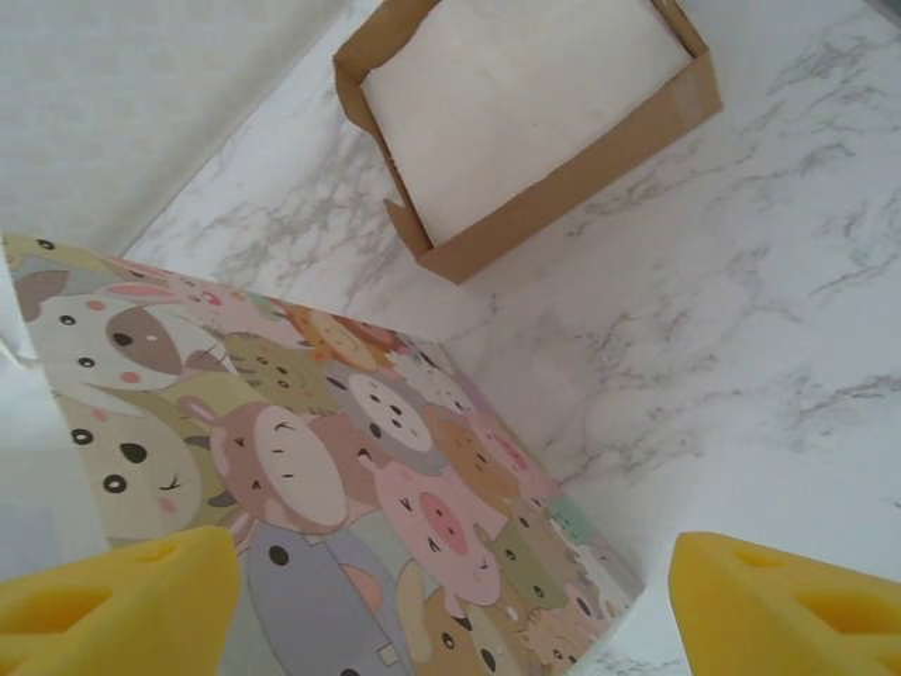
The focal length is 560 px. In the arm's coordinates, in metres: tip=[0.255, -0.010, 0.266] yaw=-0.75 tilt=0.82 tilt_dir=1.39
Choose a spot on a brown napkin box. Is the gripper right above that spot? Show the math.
Brown napkin box: pixel (563, 211)
Spot straight below the gripper: (686, 501)
Error right in the picture ≈ -0.058 m
Error up in the picture ≈ 0.185 m
Picture right, in the arm's axes = (cos(yaw), sin(yaw)) = (cos(-0.75), sin(-0.75)) = (0.732, -0.682)
Picture up, in the arm's axes = (-sin(yaw), cos(yaw)) = (0.682, 0.732)
Move = error right × picture right + error up × picture up = -0.058 × (0.732, -0.682) + 0.185 × (0.682, 0.732) = (0.084, 0.175) m
Goal = tip + move = (0.255, -0.010) + (0.084, 0.175) = (0.339, 0.165) m
Distance to move = √(0.084² + 0.175²) = 0.194 m
Lined up (within 0.02 m)? 0.194 ≥ 0.02, so no
